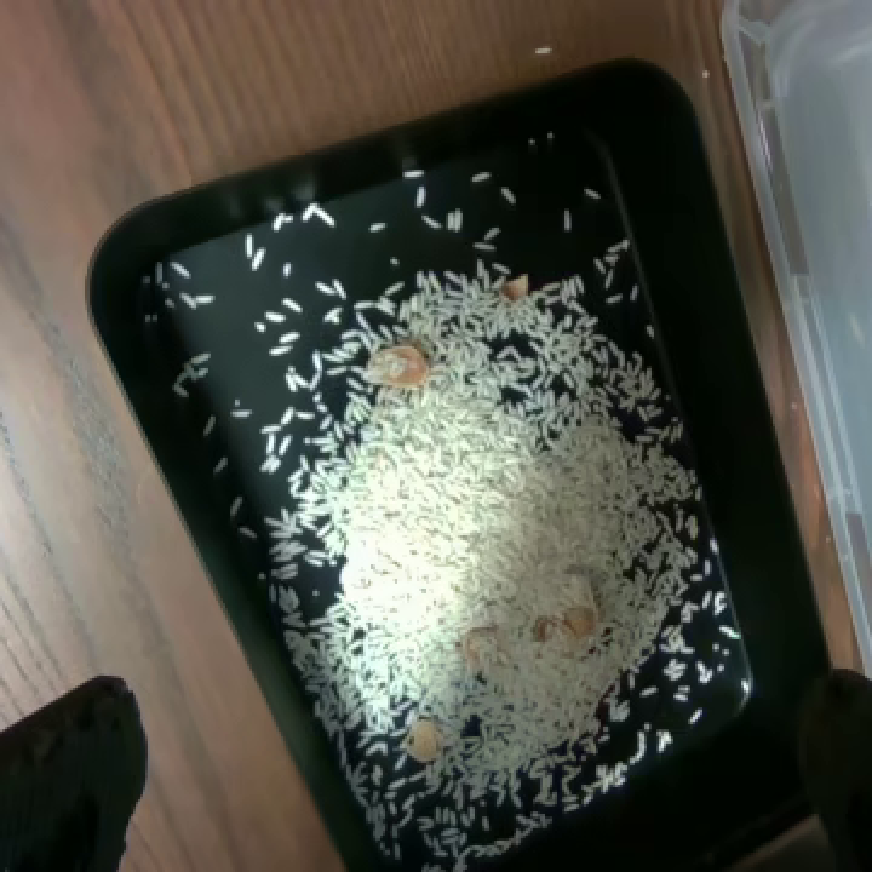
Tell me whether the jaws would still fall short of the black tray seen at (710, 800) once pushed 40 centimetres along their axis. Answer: Nope
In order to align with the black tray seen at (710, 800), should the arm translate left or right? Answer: right
